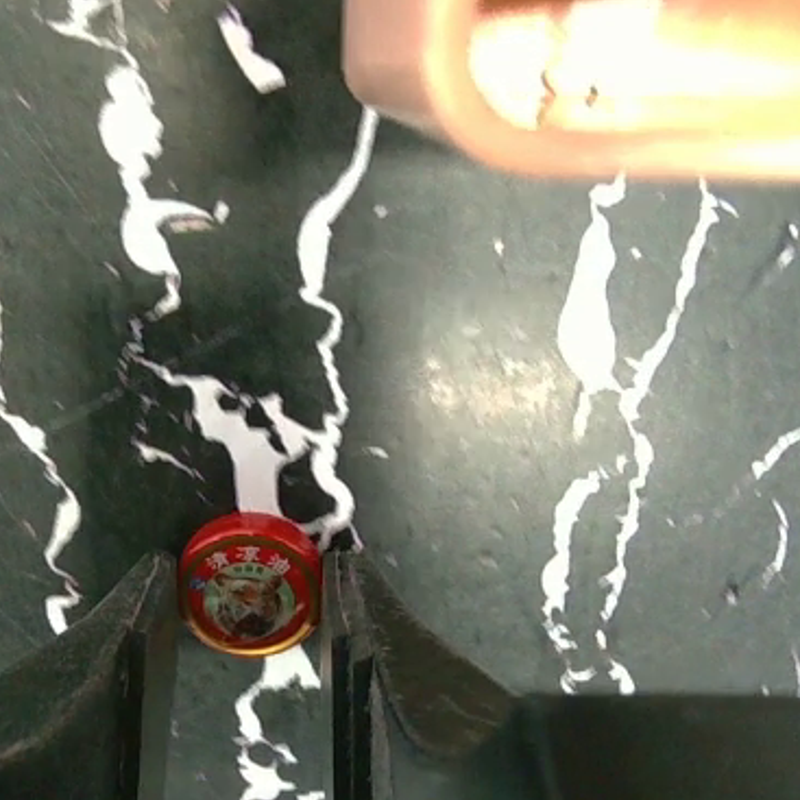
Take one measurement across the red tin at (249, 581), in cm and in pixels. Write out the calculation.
Physical size: about 2.5 cm
Opposite edges: (249, 513), (249, 657)
Size in pixels = 657 - 513 = 144 px
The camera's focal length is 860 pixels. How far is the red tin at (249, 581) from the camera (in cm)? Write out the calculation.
Depth = focal length * physical size / size in pixels = 860 * 2.5 / 144 = 14.9 cm
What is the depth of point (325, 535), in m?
0.150
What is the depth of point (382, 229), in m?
0.128
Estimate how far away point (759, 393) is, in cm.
13.9
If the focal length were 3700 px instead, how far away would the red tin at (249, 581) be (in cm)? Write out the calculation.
Depth = focal length * physical size / size in pixels = 3700 * 2.5 / 144 = 64.2 cm
